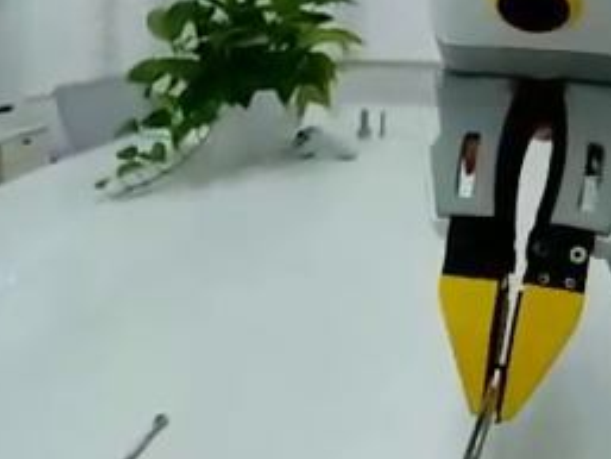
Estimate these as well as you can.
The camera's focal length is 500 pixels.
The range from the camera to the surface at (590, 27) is 13.2 cm.
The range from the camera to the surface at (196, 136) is 85.3 cm.
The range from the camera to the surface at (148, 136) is 84.1 cm.
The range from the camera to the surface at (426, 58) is 233.9 cm.
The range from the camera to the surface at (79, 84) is 134.4 cm.
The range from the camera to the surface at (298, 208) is 61.9 cm.
